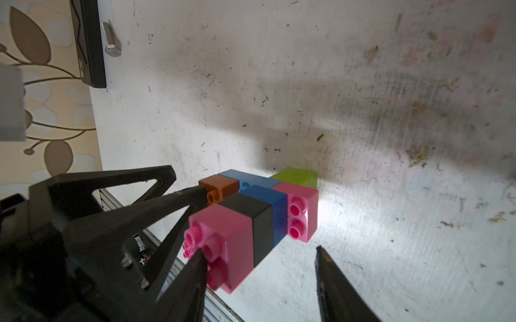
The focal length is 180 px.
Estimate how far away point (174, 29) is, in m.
0.246
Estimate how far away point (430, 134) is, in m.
0.124
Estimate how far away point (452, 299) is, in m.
0.134
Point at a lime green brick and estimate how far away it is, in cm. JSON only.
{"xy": [294, 176], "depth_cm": 17.2}
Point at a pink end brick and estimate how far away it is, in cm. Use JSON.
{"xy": [301, 196], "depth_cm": 13.3}
